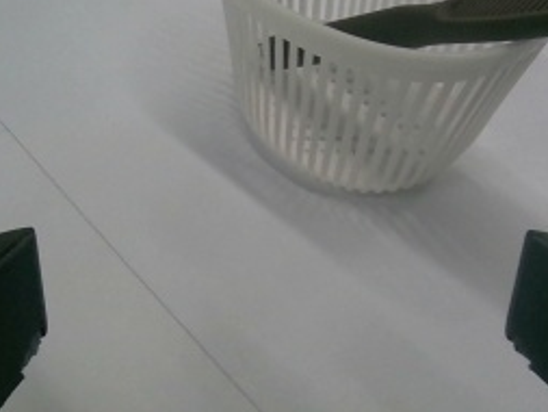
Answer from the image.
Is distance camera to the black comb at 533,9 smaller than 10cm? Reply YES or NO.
NO.
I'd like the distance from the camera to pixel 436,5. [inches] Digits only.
7.4
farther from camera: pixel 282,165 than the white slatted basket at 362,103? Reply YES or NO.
YES.
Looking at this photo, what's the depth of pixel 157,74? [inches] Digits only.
11.0
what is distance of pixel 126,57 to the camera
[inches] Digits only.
11.4
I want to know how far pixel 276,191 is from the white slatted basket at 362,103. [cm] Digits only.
7.4
